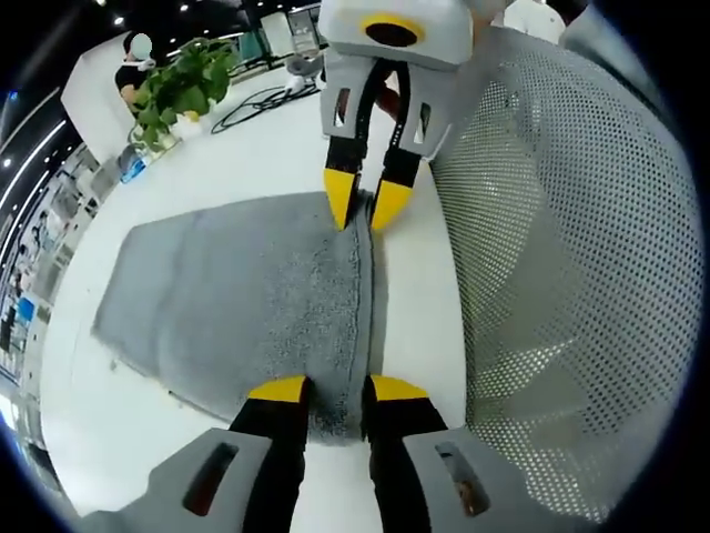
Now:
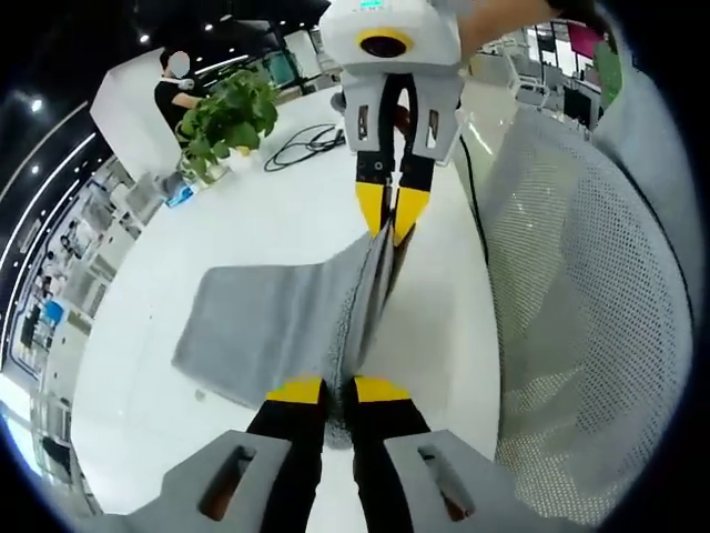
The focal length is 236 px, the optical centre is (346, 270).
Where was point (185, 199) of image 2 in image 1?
[138, 173]
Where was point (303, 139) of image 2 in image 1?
[253, 101]
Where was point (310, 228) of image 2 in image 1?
[234, 175]
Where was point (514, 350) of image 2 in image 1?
[485, 304]
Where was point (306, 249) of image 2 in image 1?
[225, 195]
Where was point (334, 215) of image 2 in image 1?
[261, 160]
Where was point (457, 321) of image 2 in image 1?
[395, 262]
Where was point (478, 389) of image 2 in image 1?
[430, 363]
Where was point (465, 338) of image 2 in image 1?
[406, 285]
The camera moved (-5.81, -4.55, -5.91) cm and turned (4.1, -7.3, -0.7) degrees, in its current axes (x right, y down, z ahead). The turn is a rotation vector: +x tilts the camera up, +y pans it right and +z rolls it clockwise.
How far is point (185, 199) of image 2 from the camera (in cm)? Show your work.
Same point in image 1: (138, 173)
Lens distortion: too large to triangulate
Estimated depth: about 71.3 cm
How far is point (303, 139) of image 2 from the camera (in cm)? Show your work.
Same point in image 1: (253, 101)
Lens distortion: too large to triangulate
Estimated depth: about 64.8 cm
